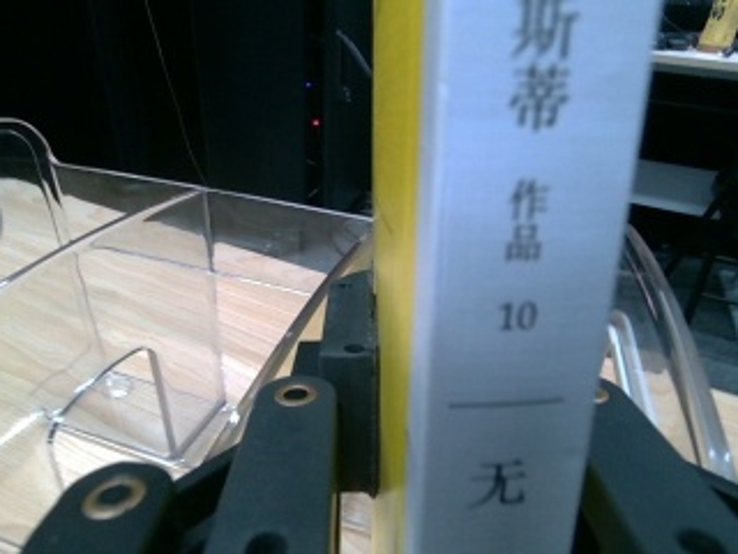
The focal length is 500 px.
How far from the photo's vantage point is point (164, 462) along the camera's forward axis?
234 millimetres

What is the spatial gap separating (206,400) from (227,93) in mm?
1292

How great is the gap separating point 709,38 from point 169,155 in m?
1.413

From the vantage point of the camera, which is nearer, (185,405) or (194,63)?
(185,405)

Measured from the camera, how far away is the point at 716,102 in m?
1.427

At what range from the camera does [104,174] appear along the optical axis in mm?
215

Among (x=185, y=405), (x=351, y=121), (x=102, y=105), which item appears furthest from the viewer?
(x=351, y=121)

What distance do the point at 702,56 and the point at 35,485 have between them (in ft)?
4.572

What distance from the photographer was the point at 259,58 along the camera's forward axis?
4.447 ft

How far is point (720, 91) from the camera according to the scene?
4.612ft

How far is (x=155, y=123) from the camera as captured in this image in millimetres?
1391

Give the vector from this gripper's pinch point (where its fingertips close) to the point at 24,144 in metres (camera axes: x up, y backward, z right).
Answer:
(0.065, -0.098, -0.155)

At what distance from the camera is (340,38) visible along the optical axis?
54.62 inches

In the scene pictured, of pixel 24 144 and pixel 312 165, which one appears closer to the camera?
pixel 24 144

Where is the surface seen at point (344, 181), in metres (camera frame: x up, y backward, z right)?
(0.311, -1.630, -0.079)

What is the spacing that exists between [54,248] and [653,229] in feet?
6.274

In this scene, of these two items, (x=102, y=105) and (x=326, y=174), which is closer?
(x=102, y=105)

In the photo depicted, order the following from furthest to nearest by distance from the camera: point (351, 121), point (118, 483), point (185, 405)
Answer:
point (351, 121) > point (185, 405) > point (118, 483)

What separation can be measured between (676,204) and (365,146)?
97.5cm

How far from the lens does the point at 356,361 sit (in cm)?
8.0

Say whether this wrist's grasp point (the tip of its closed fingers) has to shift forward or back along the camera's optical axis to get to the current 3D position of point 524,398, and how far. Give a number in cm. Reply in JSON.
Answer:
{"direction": "back", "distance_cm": 6.6}

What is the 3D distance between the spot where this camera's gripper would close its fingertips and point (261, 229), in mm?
108

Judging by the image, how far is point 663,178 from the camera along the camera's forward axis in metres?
1.575

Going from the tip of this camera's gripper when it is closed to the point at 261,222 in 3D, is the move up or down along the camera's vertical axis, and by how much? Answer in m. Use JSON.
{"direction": "up", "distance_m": 0.030}

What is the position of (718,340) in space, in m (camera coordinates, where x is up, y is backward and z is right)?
(-0.182, -1.422, 1.001)

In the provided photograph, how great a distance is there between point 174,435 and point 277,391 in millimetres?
205

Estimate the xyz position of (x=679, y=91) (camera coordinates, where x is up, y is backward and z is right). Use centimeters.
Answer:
(54.7, -146.3, 91.3)
